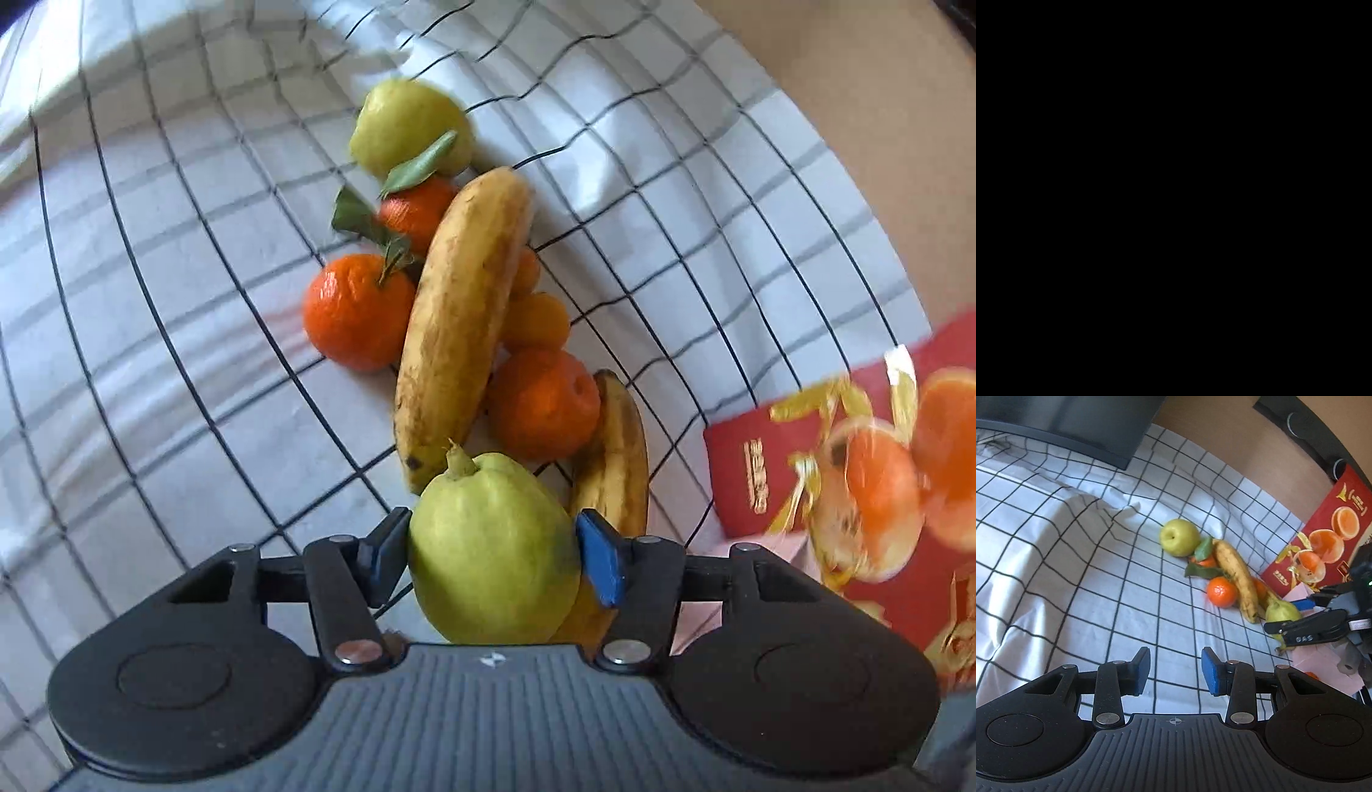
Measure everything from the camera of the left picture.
> Exceeds 6cm in width: the bananas @ (464, 318)? Answer yes or no.
No
> How far away from the viewer does the bananas @ (464, 318) sit? Answer in centimetres. Tell me briefly.
Looks like 15.5cm.
